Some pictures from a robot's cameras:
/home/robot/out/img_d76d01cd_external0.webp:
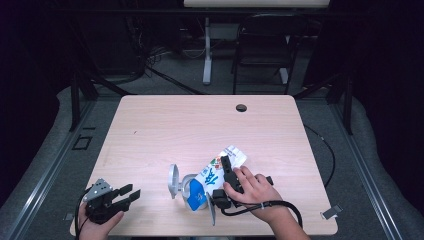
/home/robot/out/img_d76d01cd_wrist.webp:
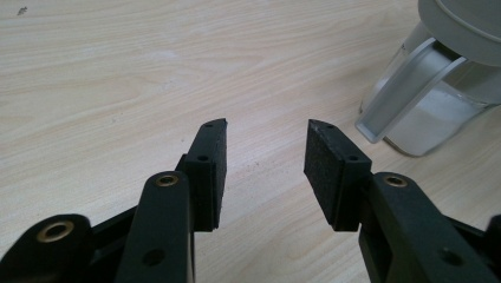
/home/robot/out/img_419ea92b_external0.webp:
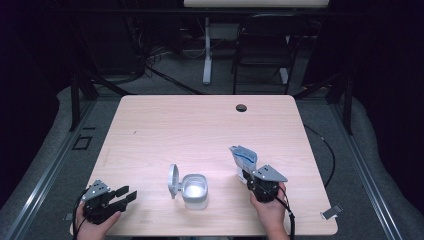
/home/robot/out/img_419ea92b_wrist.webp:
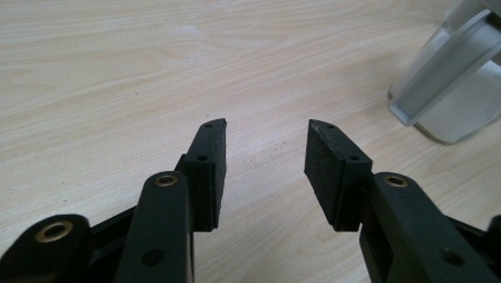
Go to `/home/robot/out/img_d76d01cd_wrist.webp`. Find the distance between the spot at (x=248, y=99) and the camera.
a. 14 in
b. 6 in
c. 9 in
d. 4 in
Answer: c. 9 in
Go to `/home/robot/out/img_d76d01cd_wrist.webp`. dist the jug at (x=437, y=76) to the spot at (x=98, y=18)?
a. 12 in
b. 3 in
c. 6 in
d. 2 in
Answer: a. 12 in
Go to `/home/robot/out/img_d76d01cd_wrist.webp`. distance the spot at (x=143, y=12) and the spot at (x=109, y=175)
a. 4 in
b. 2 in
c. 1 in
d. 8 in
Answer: d. 8 in
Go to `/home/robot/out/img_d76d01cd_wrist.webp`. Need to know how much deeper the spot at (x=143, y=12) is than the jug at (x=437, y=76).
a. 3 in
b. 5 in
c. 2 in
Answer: b. 5 in
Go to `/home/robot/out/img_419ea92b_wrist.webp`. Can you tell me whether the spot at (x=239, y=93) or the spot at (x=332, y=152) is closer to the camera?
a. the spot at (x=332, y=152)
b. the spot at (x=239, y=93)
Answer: a. the spot at (x=332, y=152)
